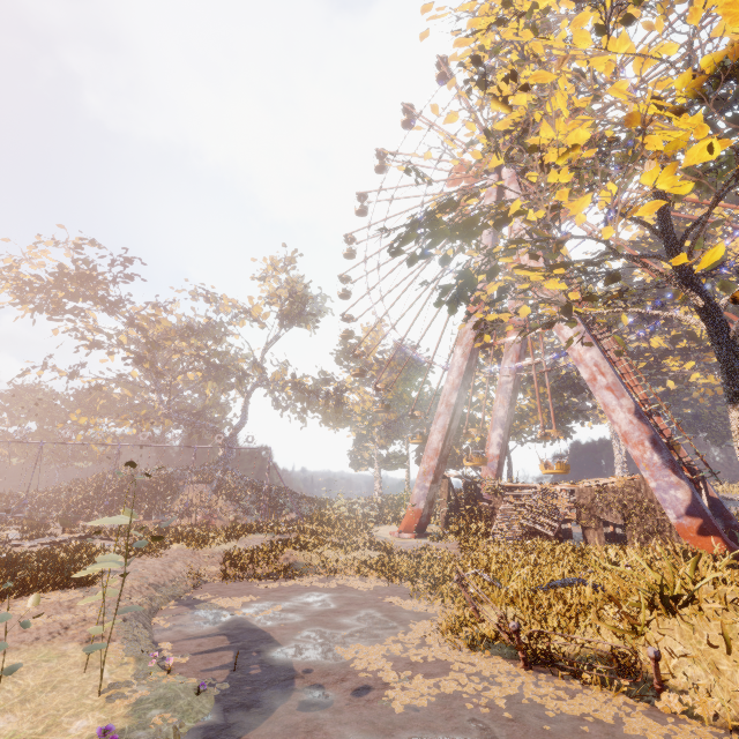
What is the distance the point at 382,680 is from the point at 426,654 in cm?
145

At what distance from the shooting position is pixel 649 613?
6.75 m

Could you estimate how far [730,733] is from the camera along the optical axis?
507 cm

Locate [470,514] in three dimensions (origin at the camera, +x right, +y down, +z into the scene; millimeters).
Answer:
(6494, 9314, 23750)

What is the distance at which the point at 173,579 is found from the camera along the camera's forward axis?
11.7 metres

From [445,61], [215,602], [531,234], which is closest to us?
[215,602]

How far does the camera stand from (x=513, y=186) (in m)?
27.0

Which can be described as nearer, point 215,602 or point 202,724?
point 202,724

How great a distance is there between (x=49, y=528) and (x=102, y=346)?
807 inches

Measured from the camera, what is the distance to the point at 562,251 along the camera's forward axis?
11.6 meters

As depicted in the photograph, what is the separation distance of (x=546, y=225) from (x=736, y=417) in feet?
20.3

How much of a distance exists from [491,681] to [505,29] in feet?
59.9

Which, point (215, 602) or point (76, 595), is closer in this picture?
point (76, 595)

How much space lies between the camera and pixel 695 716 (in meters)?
5.39

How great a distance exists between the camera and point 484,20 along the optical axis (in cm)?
1259

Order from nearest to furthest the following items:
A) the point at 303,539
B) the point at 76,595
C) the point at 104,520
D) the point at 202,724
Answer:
1. the point at 202,724
2. the point at 104,520
3. the point at 76,595
4. the point at 303,539

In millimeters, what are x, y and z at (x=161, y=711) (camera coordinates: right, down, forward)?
(-2862, 4702, 5074)

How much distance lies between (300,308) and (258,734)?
4701 cm

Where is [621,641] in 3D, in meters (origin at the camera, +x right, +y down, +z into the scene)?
(4.57, 4.93, 6.70)

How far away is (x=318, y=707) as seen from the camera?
5484mm

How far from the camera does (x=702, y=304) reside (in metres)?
8.80

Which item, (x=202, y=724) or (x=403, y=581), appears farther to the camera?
(x=403, y=581)

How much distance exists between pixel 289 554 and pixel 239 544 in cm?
440
